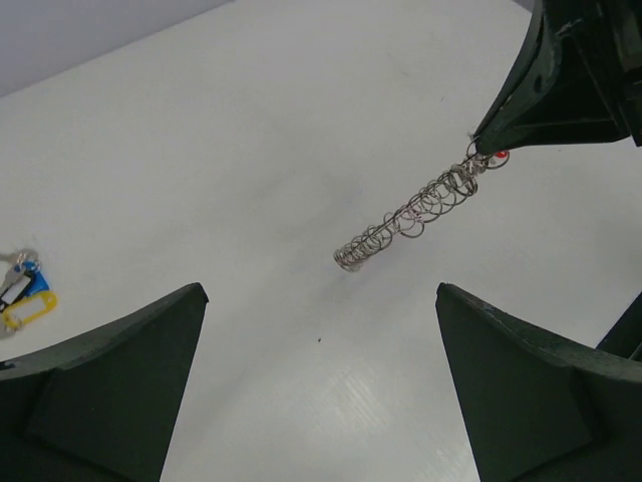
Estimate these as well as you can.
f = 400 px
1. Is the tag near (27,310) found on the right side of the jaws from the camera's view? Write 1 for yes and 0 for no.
0
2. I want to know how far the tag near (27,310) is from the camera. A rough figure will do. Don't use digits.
thirty-nine centimetres
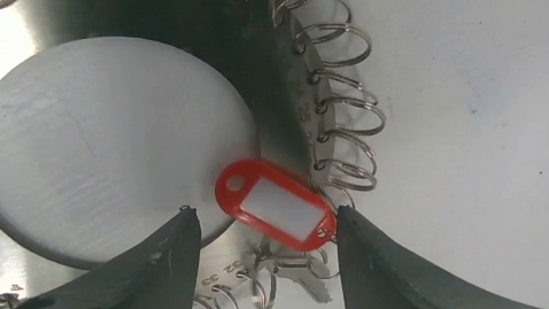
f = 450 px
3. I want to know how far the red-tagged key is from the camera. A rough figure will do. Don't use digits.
fifteen centimetres
